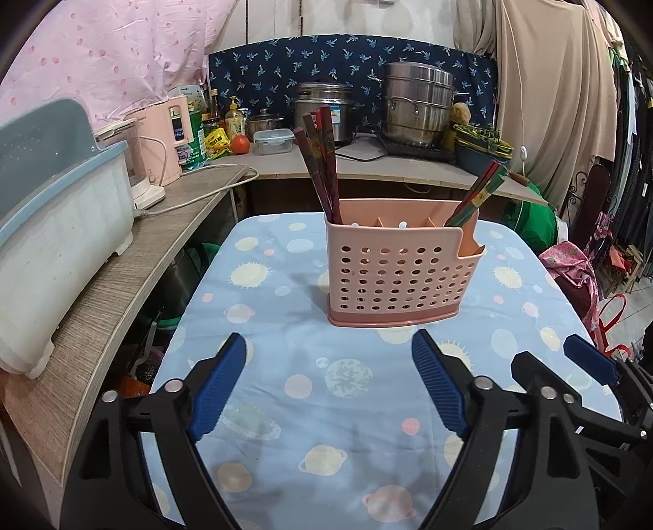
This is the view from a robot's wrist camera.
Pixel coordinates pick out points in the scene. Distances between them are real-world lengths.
the point at <258, 90> to the point at <288, 459> dist ... 1.343 m
dist the point at <422, 282> to the point at <230, 167> ... 0.611 m
more remote of the point at <230, 167> and the point at <288, 459> ... the point at <230, 167>
